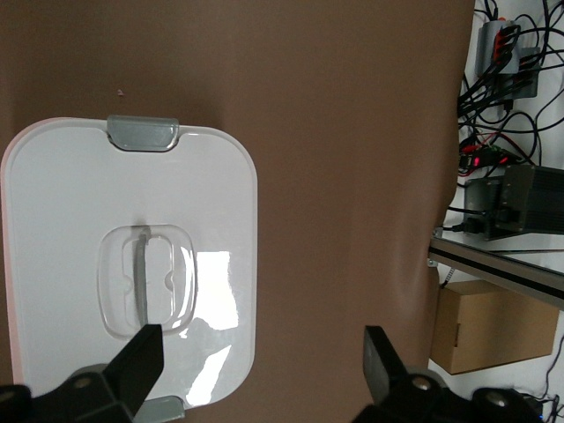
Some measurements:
Question: How much farther into the scene does the spot at pixel 399,322 lie than the spot at pixel 136,145?
Answer: Roughly 34.9 cm

Question: Say how much deeper the spot at pixel 375,270 sits than the spot at pixel 134,88.
Answer: Roughly 17.5 cm

Question: How far away from the viewer does the spot at pixel 404,138 sit?
Answer: Roughly 61.2 cm

Question: Find the depth of the spot at pixel 479,237.
Answer: Roughly 67.7 cm

Question: Camera-to-spot at pixel 402,330 range?
Answer: Roughly 67.7 cm

